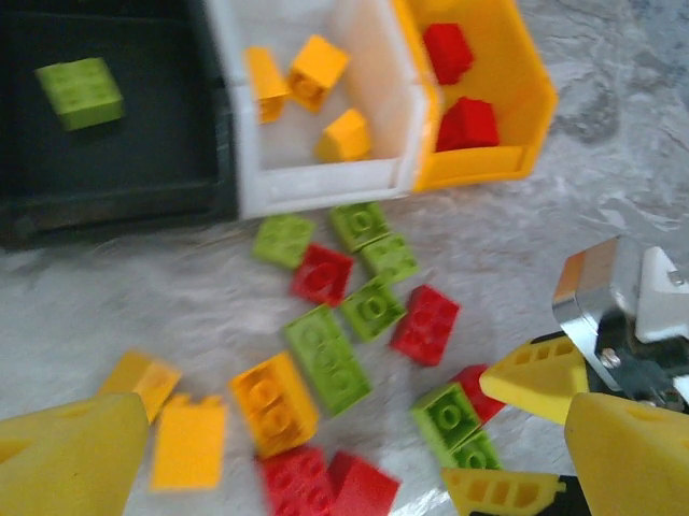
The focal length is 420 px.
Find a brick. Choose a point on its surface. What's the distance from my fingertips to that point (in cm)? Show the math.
Where the fingertips would meet: pixel (355, 417), depth ≈ 9.3 cm
Brick: pixel (321, 276), depth ≈ 27.0 cm
Forward = object depth - fingertip depth = 27.0 - 9.3 = 17.7 cm
Right of the fingertips ≈ -1.9 cm
Down from the fingertips ≈ -2.3 cm
Total distance = √(forward² + right² + down²) = √(17.7² + (-1.9)² + (-2.3)²) = 17.9 cm
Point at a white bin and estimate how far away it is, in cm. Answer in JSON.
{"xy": [283, 180], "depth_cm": 25.3}
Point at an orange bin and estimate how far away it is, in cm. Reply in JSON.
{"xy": [508, 77], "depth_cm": 34.4}
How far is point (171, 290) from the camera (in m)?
0.254
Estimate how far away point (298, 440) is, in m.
0.224
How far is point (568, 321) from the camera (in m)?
0.139
